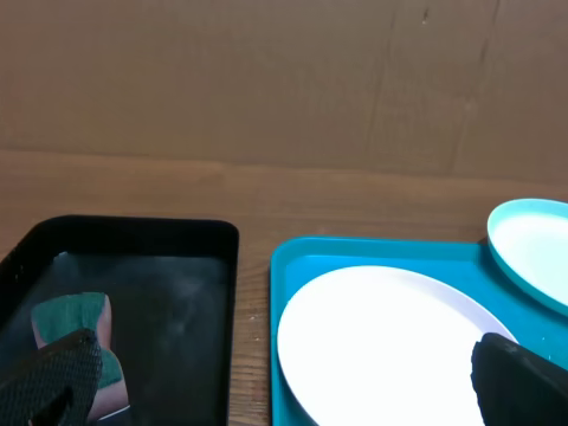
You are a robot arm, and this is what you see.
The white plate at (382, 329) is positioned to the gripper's right.
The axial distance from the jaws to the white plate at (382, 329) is 17 cm.
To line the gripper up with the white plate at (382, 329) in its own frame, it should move 8 cm right and 15 cm down.
